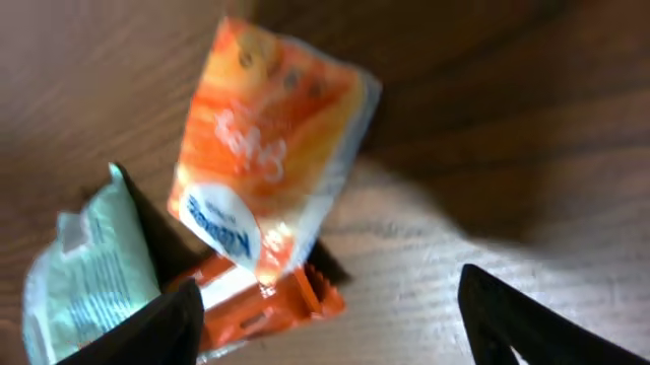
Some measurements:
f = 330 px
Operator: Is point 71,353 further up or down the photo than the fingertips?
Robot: down
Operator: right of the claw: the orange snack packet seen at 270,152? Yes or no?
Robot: no
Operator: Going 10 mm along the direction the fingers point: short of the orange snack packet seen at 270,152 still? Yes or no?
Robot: yes
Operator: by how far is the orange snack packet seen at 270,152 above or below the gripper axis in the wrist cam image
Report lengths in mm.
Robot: 38 mm up
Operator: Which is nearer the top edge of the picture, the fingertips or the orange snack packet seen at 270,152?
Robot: the orange snack packet seen at 270,152
